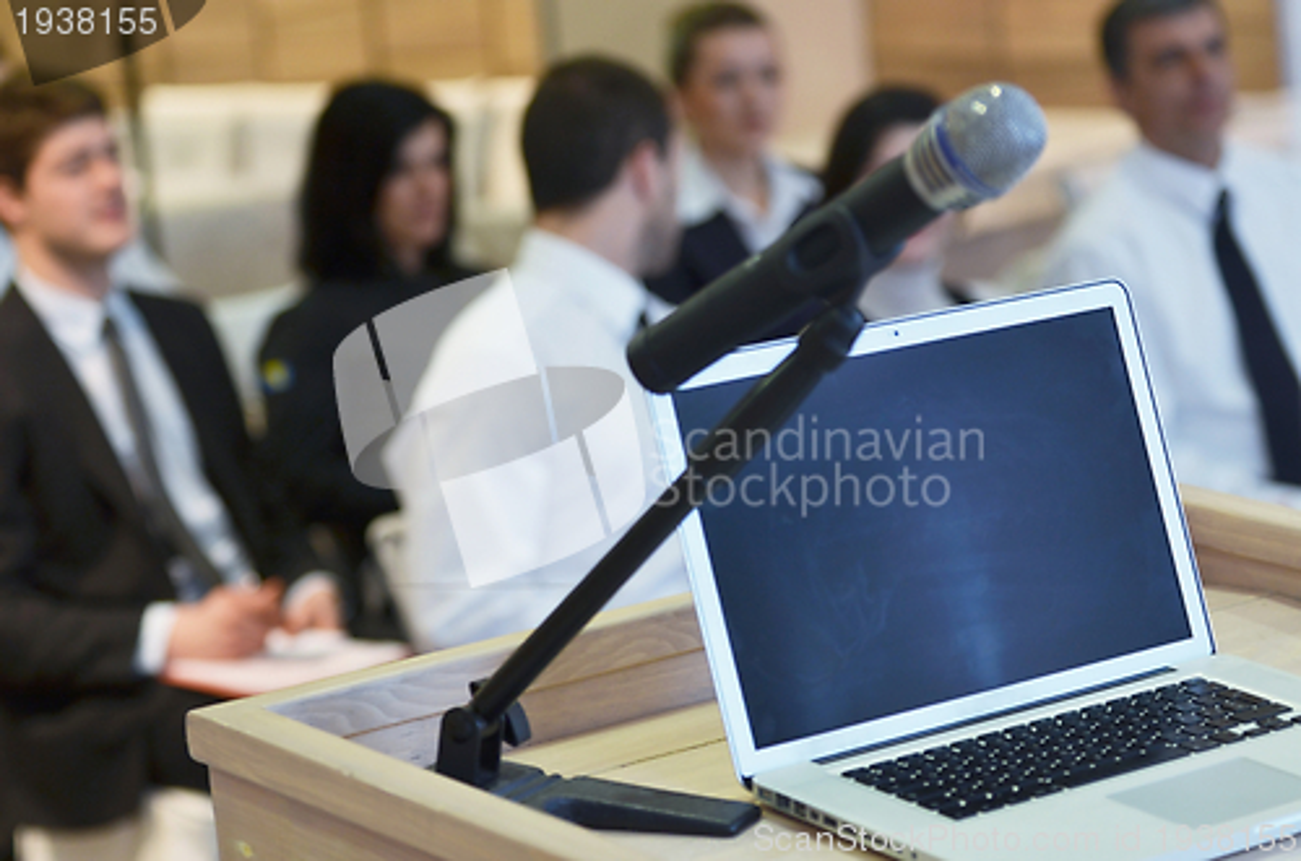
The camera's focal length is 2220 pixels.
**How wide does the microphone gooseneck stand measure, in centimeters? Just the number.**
14.5

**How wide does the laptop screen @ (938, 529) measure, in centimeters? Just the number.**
25.3

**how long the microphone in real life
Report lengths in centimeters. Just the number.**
21.1

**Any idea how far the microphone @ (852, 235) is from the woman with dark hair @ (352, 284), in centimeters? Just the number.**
202.3

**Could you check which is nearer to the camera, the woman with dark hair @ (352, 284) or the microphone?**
microphone

